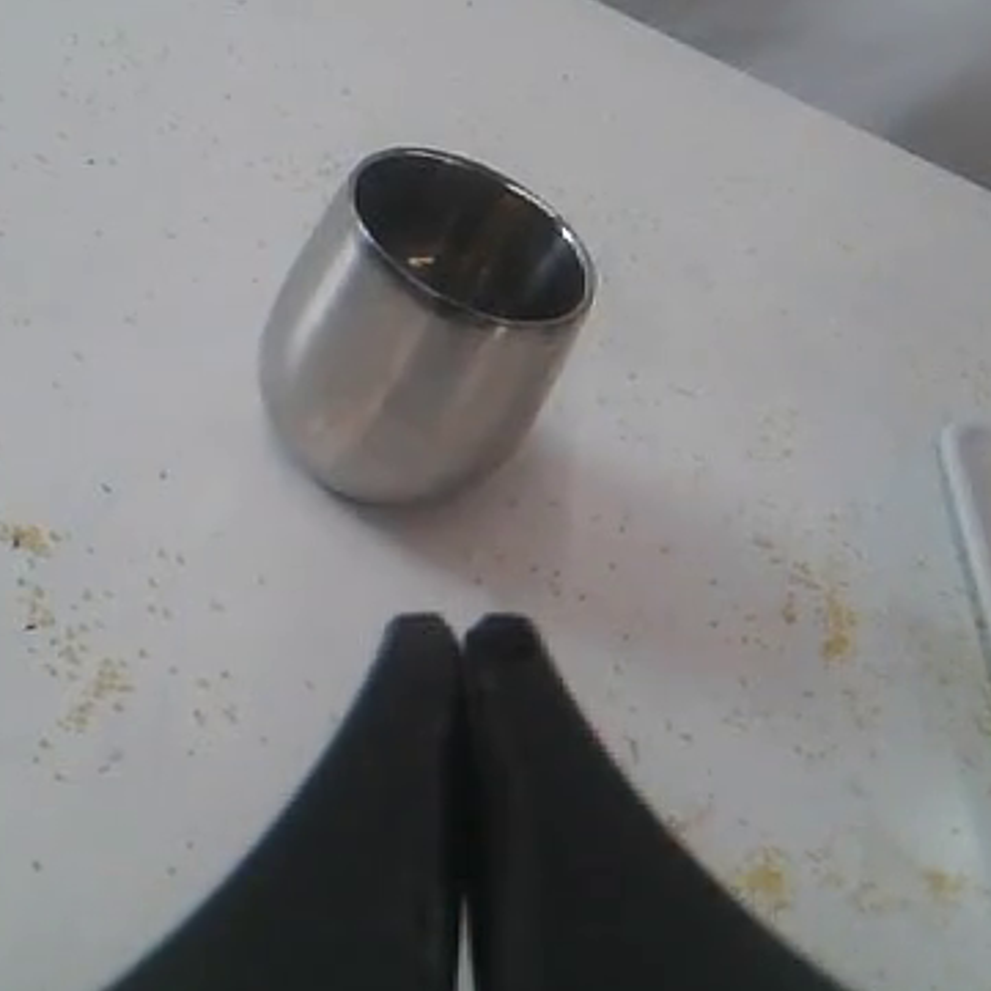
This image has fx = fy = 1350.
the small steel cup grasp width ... 71 mm
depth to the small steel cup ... 307 mm
